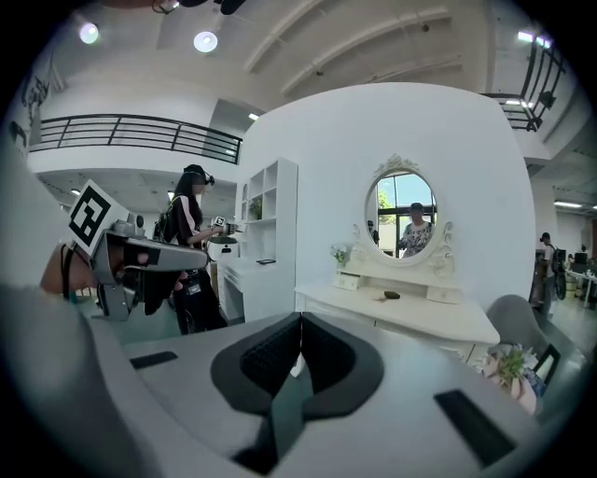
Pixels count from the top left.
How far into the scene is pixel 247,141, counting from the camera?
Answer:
2161 mm
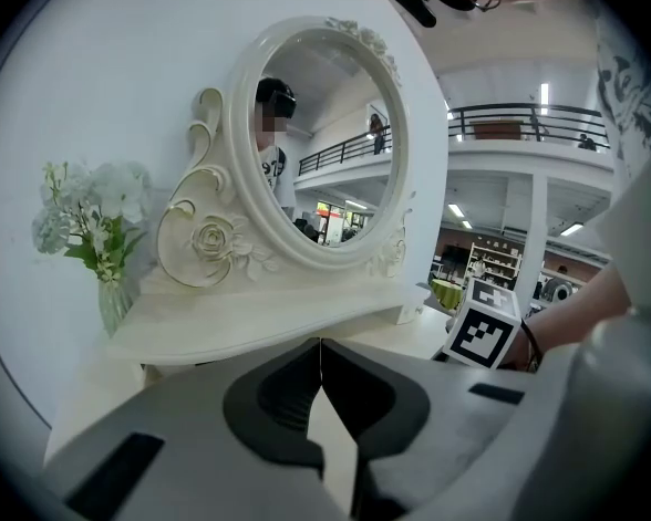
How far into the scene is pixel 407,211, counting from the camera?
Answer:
521 mm
